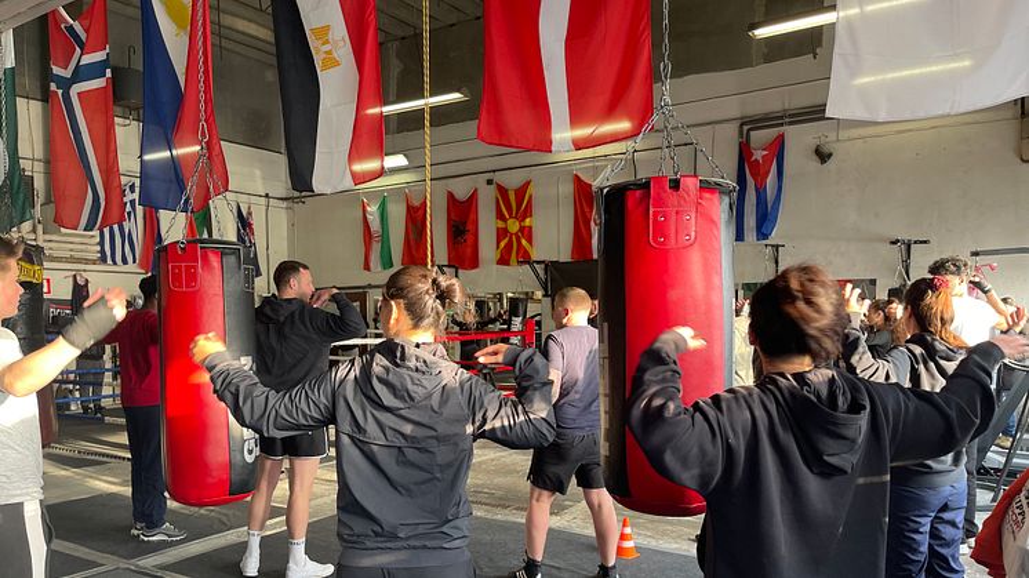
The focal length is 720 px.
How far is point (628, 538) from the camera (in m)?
3.979
